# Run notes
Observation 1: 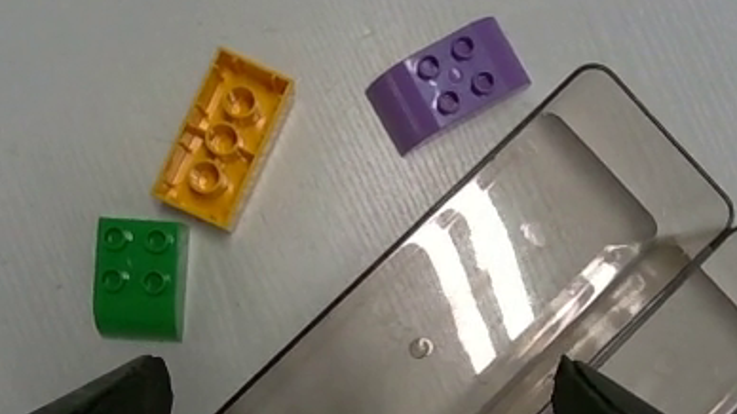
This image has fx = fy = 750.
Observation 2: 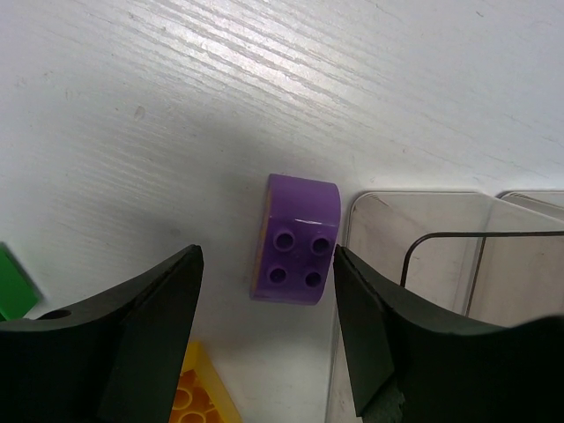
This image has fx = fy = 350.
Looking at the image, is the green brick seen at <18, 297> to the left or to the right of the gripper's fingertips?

Left

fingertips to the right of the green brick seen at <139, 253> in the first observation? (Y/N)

Y

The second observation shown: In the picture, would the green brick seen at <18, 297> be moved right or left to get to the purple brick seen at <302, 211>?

Right

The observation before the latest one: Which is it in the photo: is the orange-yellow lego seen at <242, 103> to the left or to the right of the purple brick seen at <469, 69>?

Left

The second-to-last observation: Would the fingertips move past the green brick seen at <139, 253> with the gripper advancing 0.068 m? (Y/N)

N

